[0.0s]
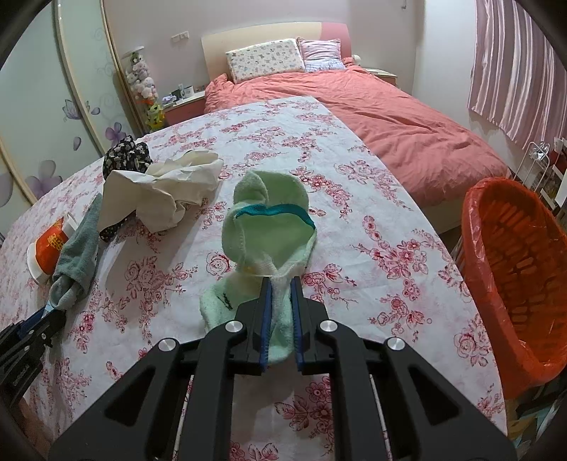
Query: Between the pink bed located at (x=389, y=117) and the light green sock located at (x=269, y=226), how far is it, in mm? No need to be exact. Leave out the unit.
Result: 1072
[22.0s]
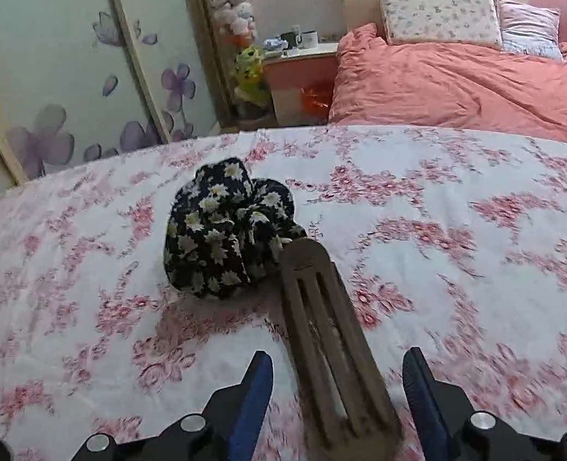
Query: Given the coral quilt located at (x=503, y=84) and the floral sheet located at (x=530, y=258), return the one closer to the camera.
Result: floral sheet
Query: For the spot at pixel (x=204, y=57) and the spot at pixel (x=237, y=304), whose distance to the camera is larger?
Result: spot at pixel (x=204, y=57)
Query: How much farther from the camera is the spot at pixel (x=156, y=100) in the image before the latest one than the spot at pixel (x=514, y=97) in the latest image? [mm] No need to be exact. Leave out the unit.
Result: 683
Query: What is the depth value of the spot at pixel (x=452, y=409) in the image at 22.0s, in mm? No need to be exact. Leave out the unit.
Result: 70
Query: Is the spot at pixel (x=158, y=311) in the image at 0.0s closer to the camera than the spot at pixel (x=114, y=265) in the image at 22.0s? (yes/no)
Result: yes
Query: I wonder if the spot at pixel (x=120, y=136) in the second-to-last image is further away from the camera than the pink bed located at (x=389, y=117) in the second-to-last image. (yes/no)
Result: yes
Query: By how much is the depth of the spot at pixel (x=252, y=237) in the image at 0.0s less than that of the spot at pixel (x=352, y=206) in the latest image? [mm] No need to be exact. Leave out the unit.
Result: 84
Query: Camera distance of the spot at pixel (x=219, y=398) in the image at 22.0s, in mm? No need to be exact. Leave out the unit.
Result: 86
